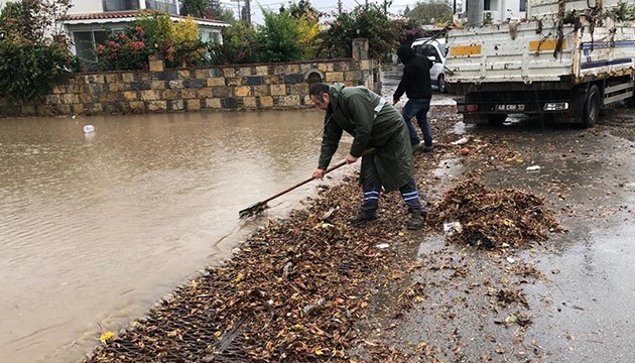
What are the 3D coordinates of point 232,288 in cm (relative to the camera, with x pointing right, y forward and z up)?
(-67, 424, -84)

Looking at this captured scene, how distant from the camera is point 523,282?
395 cm

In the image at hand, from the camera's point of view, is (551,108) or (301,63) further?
(301,63)

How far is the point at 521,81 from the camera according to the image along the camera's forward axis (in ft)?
30.1

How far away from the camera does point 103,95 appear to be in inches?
628

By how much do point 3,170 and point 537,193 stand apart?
8.37 m

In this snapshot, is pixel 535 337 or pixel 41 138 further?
pixel 41 138

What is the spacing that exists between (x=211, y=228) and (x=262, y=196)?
4.01 ft

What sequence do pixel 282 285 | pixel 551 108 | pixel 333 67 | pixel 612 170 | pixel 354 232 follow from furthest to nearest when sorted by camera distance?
pixel 333 67 → pixel 551 108 → pixel 612 170 → pixel 354 232 → pixel 282 285

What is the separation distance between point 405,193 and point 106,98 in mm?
13102

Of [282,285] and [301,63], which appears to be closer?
[282,285]

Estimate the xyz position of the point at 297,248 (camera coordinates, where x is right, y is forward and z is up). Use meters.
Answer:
(-0.18, 4.85, -0.60)

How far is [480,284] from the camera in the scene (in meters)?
3.96

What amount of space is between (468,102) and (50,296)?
25.9 ft

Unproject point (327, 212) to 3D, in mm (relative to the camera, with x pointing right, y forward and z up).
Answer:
(105, 5941, -337)

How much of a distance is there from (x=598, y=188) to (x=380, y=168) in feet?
8.95

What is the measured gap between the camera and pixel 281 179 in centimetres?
761

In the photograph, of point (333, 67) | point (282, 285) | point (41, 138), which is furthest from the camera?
point (333, 67)

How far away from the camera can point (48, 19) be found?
18328 mm

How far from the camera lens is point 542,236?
15.4 feet

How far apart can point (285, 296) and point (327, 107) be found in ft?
6.48

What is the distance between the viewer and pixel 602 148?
8.16 m

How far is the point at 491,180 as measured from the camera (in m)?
6.75
